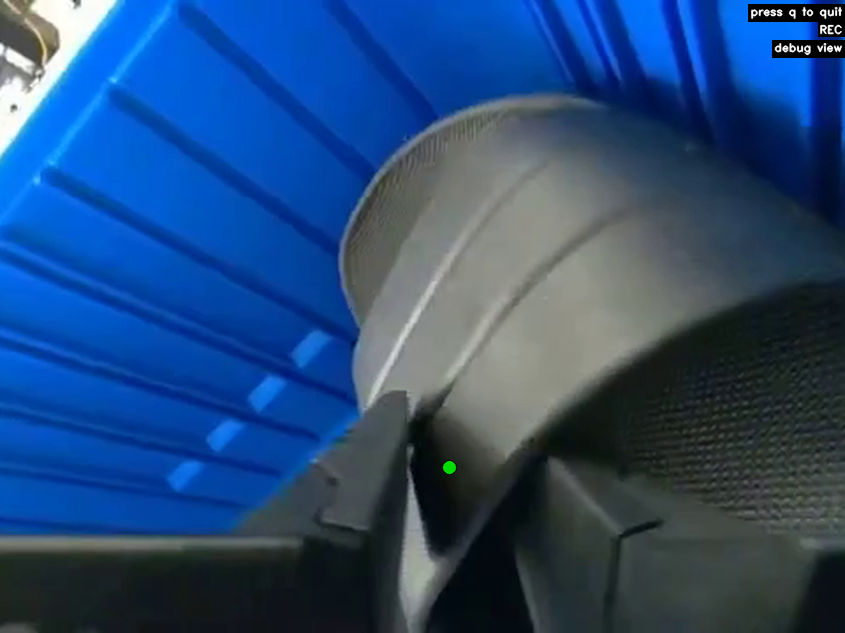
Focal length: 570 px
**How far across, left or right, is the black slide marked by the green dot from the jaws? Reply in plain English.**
To line the gripper up with the black slide marked by the green dot, it needs to move 0.4 cm to the left.

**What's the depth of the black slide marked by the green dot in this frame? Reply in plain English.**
From the viewpoint of this photo, the black slide marked by the green dot is 9.0 cm away.

